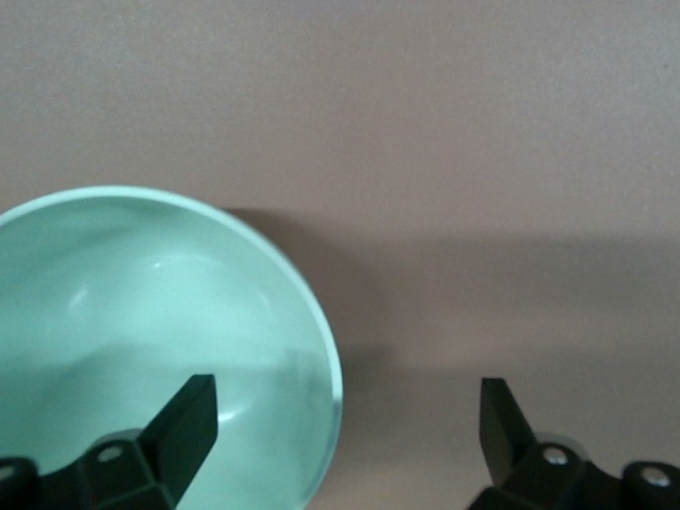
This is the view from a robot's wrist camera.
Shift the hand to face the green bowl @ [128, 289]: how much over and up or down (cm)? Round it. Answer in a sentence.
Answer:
To face the green bowl head-on, the hand should translate 9 cm left and 3 cm up.
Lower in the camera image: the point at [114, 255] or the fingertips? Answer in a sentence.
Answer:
The fingertips are lower in the camera image.
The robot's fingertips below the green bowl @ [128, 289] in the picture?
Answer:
Yes.
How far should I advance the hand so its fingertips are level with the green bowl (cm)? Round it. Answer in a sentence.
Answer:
In the pointing direction, the distance still to close between the jaws and the green bowl is 3 cm.
